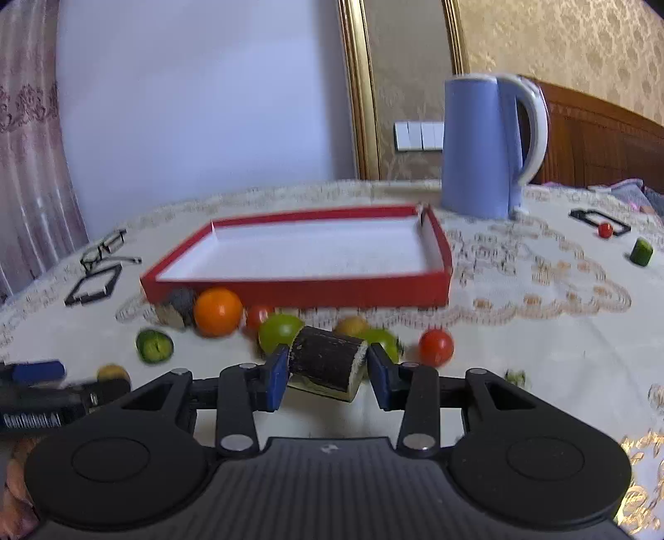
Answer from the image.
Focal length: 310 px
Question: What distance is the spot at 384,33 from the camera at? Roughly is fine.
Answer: 74 cm.

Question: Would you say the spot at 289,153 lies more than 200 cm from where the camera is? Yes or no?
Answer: No.

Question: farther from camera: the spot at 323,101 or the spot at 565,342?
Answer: The spot at 323,101.

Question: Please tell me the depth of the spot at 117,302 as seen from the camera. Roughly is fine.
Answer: 33 cm.

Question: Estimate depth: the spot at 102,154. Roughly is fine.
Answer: 94 cm.

